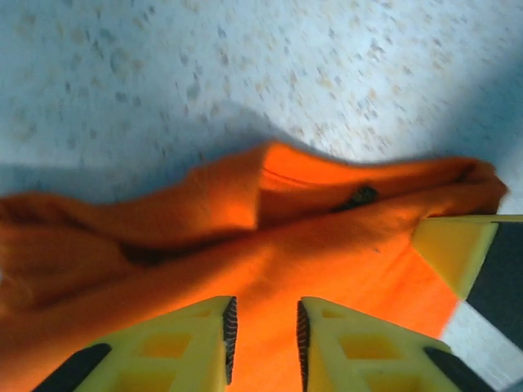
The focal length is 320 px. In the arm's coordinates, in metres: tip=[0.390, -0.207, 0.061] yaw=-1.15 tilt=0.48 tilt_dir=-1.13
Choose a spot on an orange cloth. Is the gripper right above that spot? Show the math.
Orange cloth: at (163, 220)
Where the gripper would land: (237, 270)
Offset right in the image ≈ -0.020 m
Offset up in the image ≈ 0.019 m
Image right, in the arm's axes = (cos(yaw), sin(yaw)) = (cos(-1.15), sin(-1.15)) = (0.408, -0.913)
Image up, in the arm's axes = (-sin(yaw), cos(yaw)) = (0.913, 0.408)
Move = offset right × image right + offset up × image up = -0.020 × (0.408, -0.913) + 0.019 × (0.913, 0.408) = (0.009, 0.026) m
New position = tip + move = (0.390, -0.207) + (0.009, 0.026) = (0.399, -0.181) m
Length of the move = √(0.009² + 0.026²) = 0.028 m
Lined up (within 0.02 m)? 0.028 ≥ 0.02, so no
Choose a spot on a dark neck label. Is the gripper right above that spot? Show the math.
Dark neck label: at (359, 194)
Where the gripper would land: (237, 270)
Offset right in the image ≈ 0.070 m
Offset up in the image ≈ 0.005 m
Image right, in the arm's axes = (cos(yaw), sin(yaw)) = (cos(-1.15), sin(-1.15)) = (0.408, -0.913)
Image up, in the arm's axes = (-sin(yaw), cos(yaw)) = (0.913, 0.408)
Move = offset right × image right + offset up × image up = 0.070 × (0.408, -0.913) + 0.005 × (0.913, 0.408) = (0.033, -0.062) m
New position = tip + move = (0.390, -0.207) + (0.033, -0.062) = (0.423, -0.269) m
Length of the move = √(0.033² + (-0.062)²) = 0.070 m
Lined up (within 0.02 m)? 0.070 ≥ 0.02, so no
